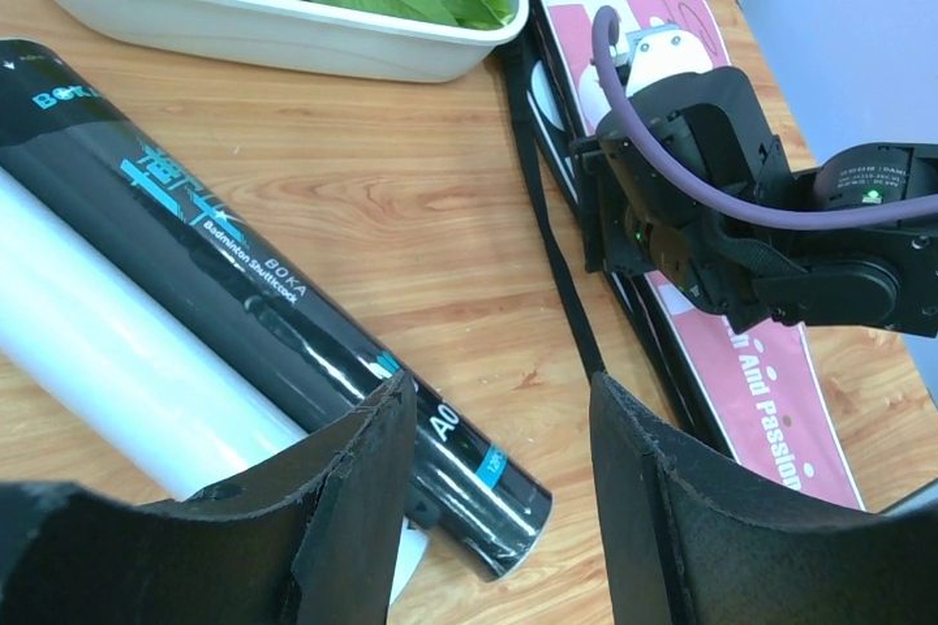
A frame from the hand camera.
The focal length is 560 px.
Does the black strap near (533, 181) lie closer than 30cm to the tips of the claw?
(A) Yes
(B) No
B
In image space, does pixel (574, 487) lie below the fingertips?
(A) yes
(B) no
A
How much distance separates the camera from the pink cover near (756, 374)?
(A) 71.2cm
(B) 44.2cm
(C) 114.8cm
B
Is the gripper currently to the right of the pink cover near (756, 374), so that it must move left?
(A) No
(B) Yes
A
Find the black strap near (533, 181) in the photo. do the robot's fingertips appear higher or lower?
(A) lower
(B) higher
A
